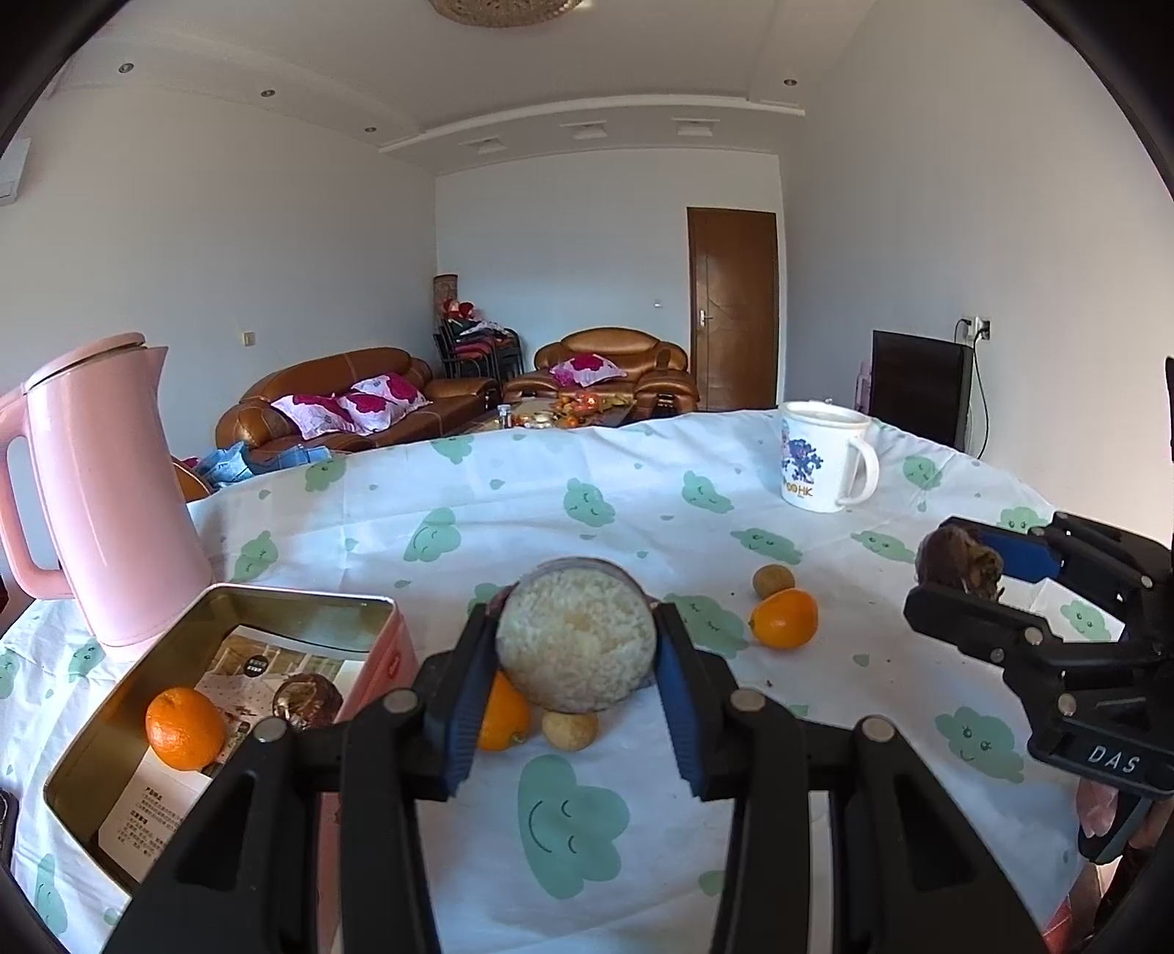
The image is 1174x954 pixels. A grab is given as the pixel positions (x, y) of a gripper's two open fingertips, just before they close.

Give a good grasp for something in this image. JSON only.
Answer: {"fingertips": [[726, 607], [841, 654]]}

